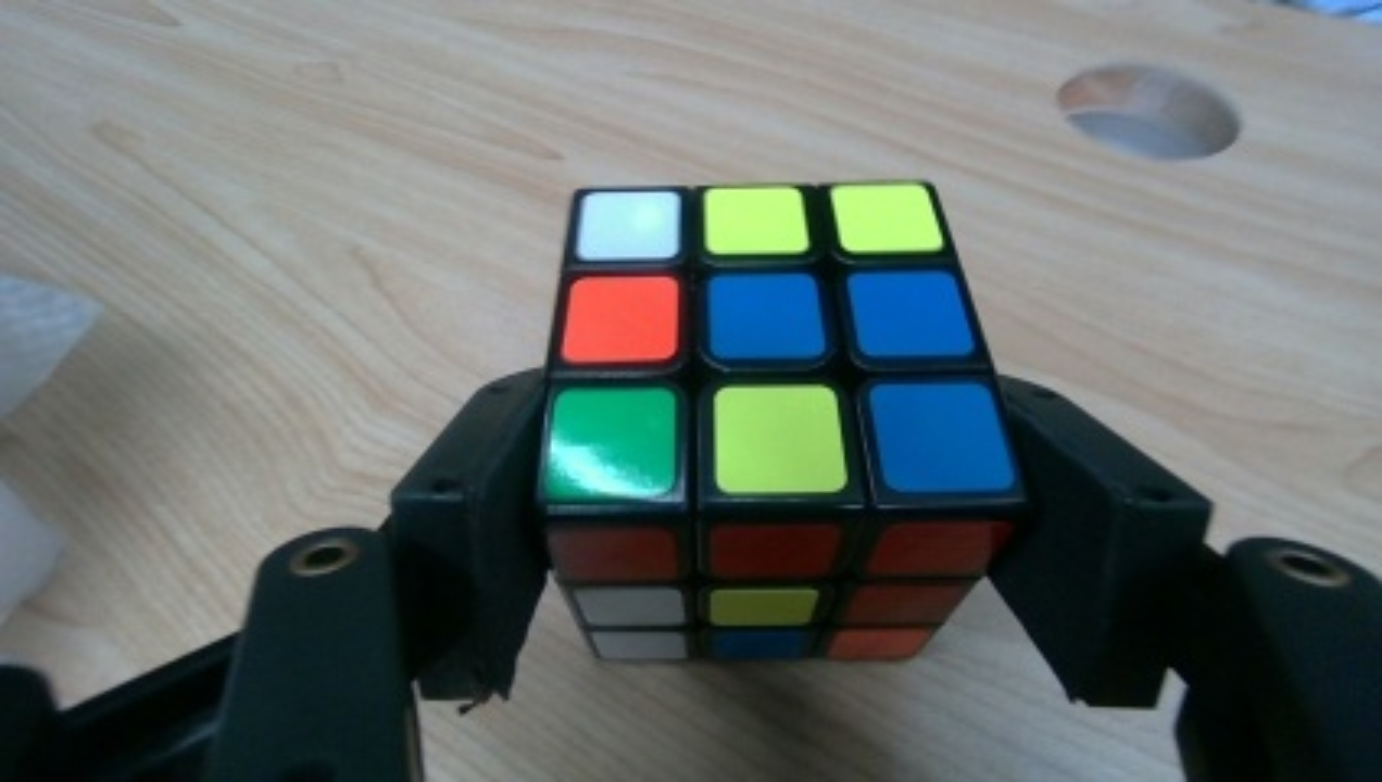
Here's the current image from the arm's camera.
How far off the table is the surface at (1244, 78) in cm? approximately 0.0 centimetres
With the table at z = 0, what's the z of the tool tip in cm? approximately 3.0 centimetres
